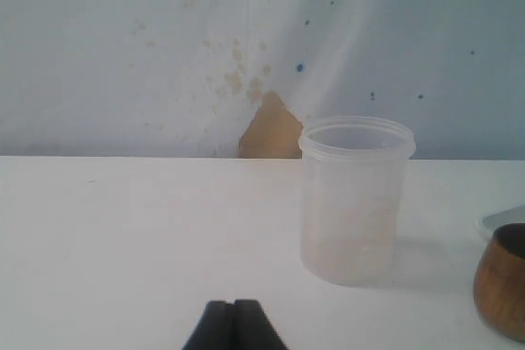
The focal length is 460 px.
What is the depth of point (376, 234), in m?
0.42
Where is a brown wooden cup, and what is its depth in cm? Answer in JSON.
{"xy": [502, 280], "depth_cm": 36.2}
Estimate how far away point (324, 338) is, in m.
0.39
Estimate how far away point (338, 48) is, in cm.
69.1
